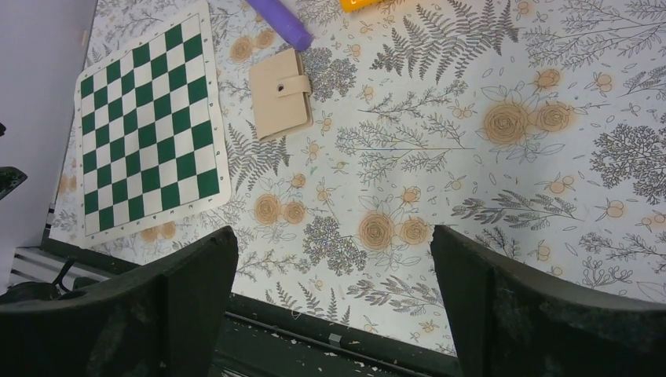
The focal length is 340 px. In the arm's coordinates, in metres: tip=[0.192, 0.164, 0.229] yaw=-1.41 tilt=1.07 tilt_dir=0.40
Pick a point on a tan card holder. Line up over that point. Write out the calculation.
Tan card holder: pixel (280, 89)
Going straight down, the gripper lands at: (424, 238)
Error right in the picture ≈ -0.166 m
Error up in the picture ≈ 0.187 m
Picture right, in the arm's axes = (cos(yaw), sin(yaw)) = (cos(-1.41), sin(-1.41)) = (0.160, -0.987)
Picture up, in the arm's axes = (-sin(yaw), cos(yaw)) = (0.987, 0.160)
Move = error right × picture right + error up × picture up = -0.166 × (0.160, -0.987) + 0.187 × (0.987, 0.160) = (0.158, 0.194) m
Goal = tip + move = (0.192, 0.164) + (0.158, 0.194) = (0.350, 0.358) m
Distance to move = √(0.158² + 0.194²) = 0.250 m
Lined up to begin with (within 0.02 m)? 0.250 ≥ 0.02, so no
